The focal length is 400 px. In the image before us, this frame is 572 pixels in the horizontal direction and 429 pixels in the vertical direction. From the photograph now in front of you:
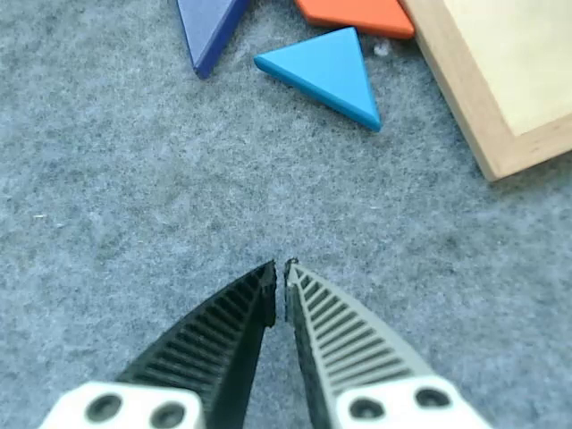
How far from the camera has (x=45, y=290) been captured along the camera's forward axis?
14.1 centimetres

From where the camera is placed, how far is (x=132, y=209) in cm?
13.8

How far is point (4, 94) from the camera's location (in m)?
0.148

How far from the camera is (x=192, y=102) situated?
0.449ft

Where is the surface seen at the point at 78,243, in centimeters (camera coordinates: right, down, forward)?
(-7.2, 1.0, 14.0)

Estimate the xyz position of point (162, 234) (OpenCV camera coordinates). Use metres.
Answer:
(-0.042, 0.007, 0.136)

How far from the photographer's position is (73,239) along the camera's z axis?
0.141m

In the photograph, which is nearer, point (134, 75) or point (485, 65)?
point (485, 65)

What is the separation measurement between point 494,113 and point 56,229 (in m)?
0.146

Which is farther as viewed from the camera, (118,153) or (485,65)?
(118,153)

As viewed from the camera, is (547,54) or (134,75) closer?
(547,54)

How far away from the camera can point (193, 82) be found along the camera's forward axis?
0.137 metres

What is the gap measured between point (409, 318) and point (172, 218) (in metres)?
0.082

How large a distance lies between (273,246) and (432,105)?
0.216ft

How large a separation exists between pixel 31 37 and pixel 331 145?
117 mm

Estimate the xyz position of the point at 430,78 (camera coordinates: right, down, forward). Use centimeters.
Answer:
(4.4, -4.2, 12.5)

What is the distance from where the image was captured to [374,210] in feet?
0.411

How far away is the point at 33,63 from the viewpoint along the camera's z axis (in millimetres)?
147

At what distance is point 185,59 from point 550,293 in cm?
13.5

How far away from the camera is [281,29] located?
13.3cm
